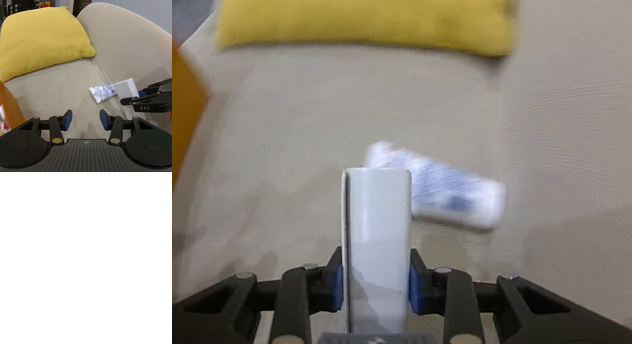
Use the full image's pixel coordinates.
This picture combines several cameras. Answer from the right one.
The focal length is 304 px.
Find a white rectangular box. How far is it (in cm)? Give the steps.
Pixel: (376, 235)
Opposite edges: (345, 250), (410, 250)
Size in pixels = 410 - 345 = 65 px
True size: about 2.4 cm
Distance from the camera = focal length * true size / size in pixels = 304 * 2.4 / 65 = 11.2 cm
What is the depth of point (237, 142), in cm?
29.5
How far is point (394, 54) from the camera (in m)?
0.339
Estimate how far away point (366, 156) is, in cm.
27.2
